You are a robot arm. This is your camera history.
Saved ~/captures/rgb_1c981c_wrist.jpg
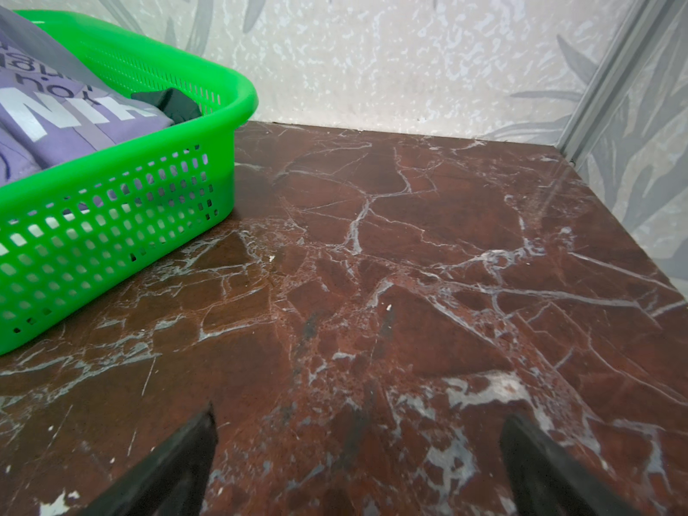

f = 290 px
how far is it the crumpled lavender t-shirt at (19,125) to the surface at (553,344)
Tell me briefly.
37 centimeters

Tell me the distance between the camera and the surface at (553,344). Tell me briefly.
Around 20 centimeters.

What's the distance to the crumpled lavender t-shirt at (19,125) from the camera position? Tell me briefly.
Maybe 19 centimeters.

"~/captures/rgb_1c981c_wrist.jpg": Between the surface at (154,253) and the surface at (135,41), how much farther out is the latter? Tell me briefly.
6 centimeters more distance.

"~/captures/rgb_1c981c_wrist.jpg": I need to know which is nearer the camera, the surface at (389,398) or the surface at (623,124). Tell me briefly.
The surface at (389,398) is nearer.

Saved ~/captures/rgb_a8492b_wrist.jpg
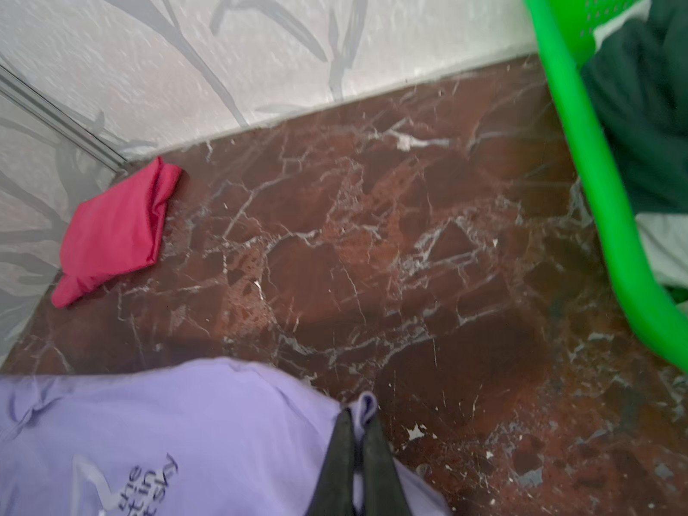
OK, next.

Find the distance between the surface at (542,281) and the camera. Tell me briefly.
23 centimeters.

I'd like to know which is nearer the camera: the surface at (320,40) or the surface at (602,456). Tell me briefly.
It looks like the surface at (602,456) is nearer.

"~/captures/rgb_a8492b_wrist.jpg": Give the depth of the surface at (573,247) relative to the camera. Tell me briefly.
Roughly 23 centimeters.

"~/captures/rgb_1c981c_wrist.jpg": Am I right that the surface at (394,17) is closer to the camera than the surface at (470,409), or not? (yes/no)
no

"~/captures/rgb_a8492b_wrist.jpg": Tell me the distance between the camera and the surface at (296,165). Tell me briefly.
Close to 43 centimeters.

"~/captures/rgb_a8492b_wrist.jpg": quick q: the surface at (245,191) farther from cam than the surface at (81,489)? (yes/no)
yes

